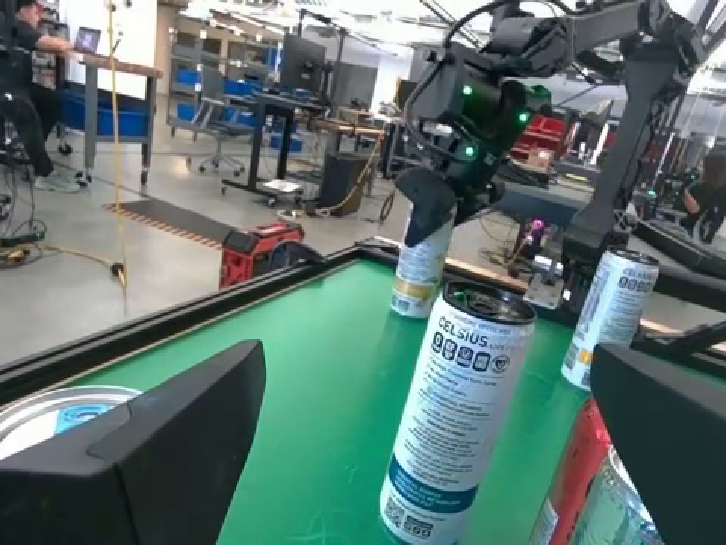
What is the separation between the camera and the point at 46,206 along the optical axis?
2.893 meters

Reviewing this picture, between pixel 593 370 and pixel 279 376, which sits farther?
pixel 279 376

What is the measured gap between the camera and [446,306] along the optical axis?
9.69 inches

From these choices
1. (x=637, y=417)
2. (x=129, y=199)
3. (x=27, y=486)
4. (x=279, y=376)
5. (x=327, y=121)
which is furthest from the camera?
(x=327, y=121)

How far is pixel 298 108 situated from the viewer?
3.651 m

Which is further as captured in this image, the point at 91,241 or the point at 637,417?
the point at 91,241

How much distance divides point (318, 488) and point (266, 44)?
497.4 cm

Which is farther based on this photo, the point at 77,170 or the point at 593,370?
the point at 77,170

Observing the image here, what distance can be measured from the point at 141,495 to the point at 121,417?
0.041 ft

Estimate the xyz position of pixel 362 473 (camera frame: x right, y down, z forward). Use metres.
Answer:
(0.000, 0.139, 0.337)

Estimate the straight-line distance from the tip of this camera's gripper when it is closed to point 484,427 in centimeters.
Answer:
17.0

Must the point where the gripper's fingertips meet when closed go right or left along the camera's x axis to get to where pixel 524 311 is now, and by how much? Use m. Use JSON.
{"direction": "right", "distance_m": 0.071}

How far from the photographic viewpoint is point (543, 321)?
68.0cm

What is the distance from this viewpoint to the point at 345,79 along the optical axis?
448.4cm

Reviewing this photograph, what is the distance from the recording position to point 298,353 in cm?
47.6

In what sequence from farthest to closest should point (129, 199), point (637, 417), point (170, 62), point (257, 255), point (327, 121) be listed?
point (170, 62), point (327, 121), point (129, 199), point (257, 255), point (637, 417)

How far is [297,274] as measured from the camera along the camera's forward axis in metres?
0.655

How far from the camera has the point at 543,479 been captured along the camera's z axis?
0.363m

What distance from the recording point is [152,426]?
0.068 m

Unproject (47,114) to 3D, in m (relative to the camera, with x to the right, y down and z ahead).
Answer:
(-2.030, -1.019, 3.237)

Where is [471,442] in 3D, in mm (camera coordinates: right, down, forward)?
(58, 91, 259)

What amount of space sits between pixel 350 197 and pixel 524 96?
10.406ft

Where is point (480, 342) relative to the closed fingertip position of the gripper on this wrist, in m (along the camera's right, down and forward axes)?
(0.043, 0.015, 0.132)

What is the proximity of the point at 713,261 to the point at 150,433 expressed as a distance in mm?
1187

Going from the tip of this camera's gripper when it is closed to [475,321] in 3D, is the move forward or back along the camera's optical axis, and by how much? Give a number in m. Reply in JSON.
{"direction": "forward", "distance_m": 0.131}

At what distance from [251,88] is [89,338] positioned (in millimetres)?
4172

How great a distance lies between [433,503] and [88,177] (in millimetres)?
3845
